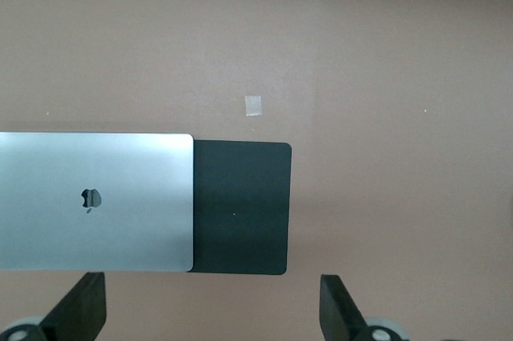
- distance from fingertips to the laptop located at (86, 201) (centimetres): 43.9
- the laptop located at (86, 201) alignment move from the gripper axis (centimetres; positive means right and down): [-21.6, 5.6]
